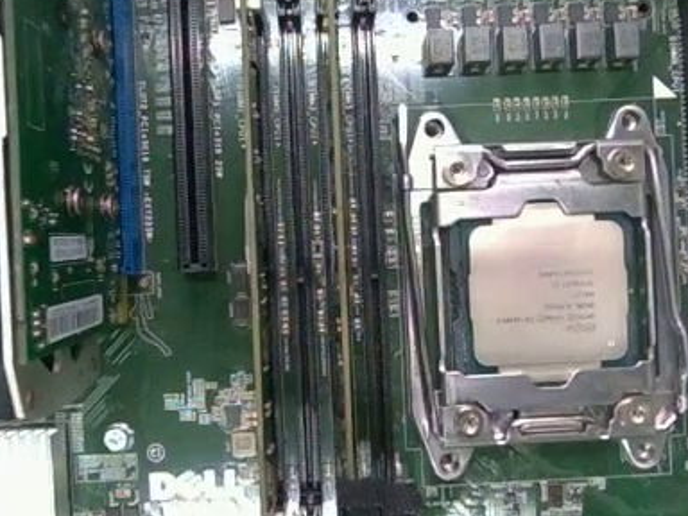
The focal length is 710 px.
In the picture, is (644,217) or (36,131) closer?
(36,131)

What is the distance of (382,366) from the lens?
0.20m

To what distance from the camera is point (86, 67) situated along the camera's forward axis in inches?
6.48

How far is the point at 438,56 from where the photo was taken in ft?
0.63

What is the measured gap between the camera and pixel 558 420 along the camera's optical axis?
19.8 centimetres

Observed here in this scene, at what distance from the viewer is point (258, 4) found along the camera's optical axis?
180 mm

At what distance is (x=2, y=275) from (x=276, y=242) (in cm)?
8.2

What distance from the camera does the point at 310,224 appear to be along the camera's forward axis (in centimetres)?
19.8

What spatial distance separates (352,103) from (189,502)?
0.12 meters

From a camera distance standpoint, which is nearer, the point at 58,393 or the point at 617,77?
the point at 58,393

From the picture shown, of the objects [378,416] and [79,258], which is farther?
[378,416]

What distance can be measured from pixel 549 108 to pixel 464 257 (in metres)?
0.05

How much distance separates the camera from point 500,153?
196 mm

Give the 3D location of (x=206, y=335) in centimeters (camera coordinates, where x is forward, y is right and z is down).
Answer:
(20.0, -3.9, 2.2)

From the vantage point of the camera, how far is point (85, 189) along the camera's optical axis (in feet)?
0.53

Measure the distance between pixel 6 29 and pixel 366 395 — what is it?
127 mm

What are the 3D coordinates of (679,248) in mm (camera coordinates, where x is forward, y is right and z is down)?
(203, 96, -3)

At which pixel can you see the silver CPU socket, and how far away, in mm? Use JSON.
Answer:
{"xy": [550, 285], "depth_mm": 195}
